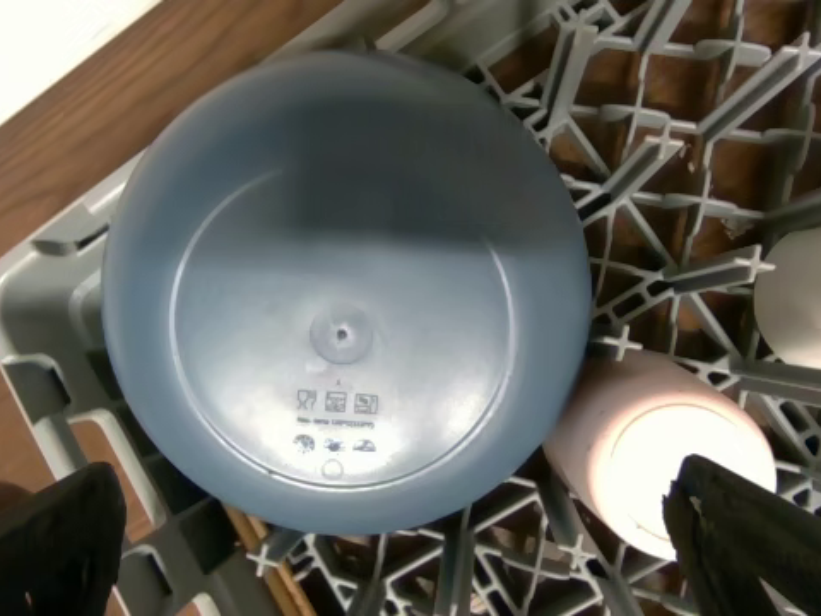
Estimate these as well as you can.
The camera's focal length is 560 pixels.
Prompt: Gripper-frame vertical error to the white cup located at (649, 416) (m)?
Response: down by 0.036

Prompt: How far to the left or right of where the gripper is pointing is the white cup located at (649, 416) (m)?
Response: right by 0.084

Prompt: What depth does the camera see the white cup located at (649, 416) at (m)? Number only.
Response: 0.179

